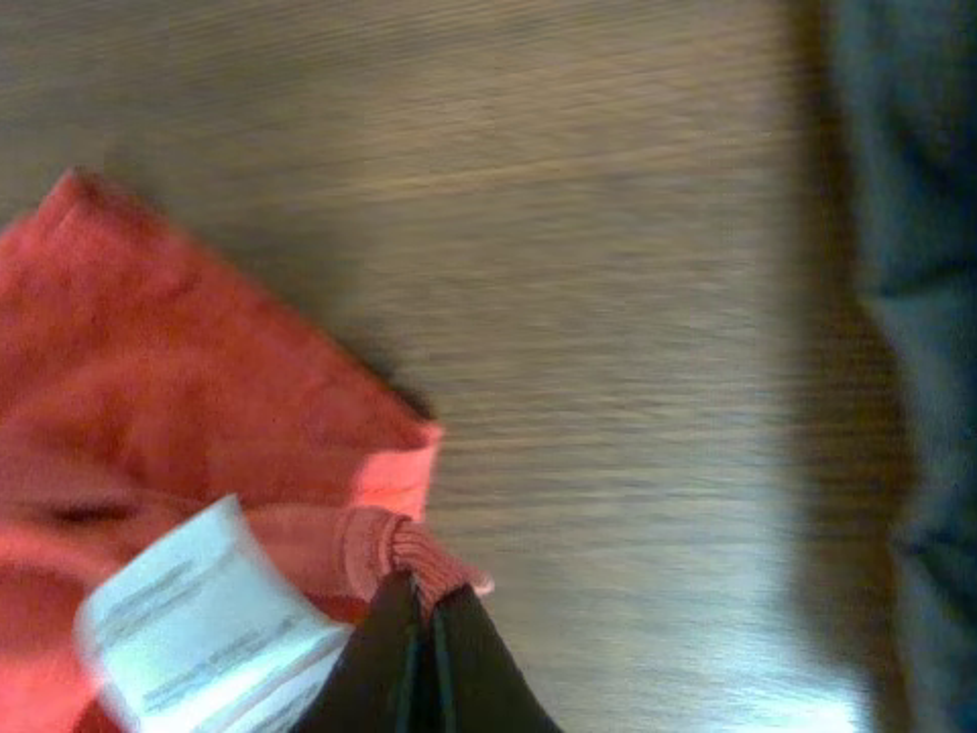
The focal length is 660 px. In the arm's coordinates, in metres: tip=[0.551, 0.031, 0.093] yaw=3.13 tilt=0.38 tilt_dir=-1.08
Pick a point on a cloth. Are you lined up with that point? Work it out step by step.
Cloth: at (88, 387)
Spot straight below the gripper: (491, 453)
Gap right in the picture ≈ -0.123 m
Gap up in the picture ≈ 0.018 m
Picture right, in the arm's axes = (cos(yaw), sin(yaw)) = (cos(3.13), sin(3.13)) = (-1.000, 0.012)
Picture up, in the arm's axes = (-sin(yaw), cos(yaw)) = (-0.012, -1.000)
Move = gap right × picture right + gap up × picture up = -0.123 × (-1.000, 0.012) + 0.018 × (-0.012, -1.000) = (0.123, -0.019) m
Target = tip + move = (0.551, 0.031) + (0.123, -0.019) = (0.674, 0.012) m
Length of the move = √(0.123² + (-0.019)²) = 0.124 m
Lined up (within 0.02 m)? 0.124 ≥ 0.02, so no
